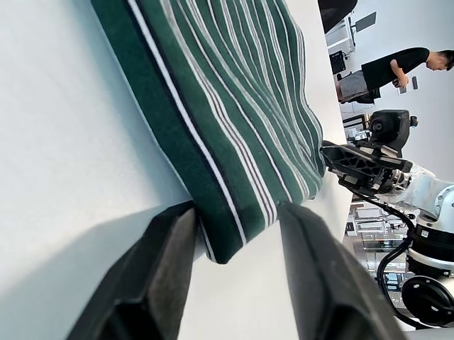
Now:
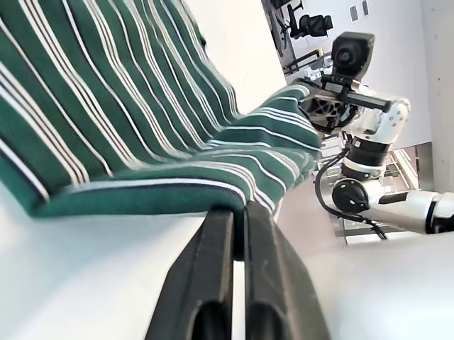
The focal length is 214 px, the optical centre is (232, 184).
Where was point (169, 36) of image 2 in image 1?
[262, 46]
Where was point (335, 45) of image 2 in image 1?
moved
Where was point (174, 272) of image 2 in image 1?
on the gripper
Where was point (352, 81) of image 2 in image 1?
moved
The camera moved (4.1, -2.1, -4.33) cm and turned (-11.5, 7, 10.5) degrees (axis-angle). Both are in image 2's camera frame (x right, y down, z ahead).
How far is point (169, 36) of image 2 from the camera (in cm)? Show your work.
In image 1: (262, 46)
Lens distortion: small
Without the rotation = (262, 46) rotated by (11.5, -7, -10.5) degrees = (204, -26)
Shift in y = -26 − 36 = -62 px
Pixels from centre = -26 − 184 = -210 px
Depth = (focal length × move down − pixels from centre × move ahead) / shift = (214 × (-2.1) − (-210) × (-4.33)) / (-62) = (-449.4 − 909.3) / (-62) = -1358.7 / (-62) = 21.9 cm
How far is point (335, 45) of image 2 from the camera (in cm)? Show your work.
In image 1: it moved, so can't triangulate
Depth by eye ≈ 23.5 cm
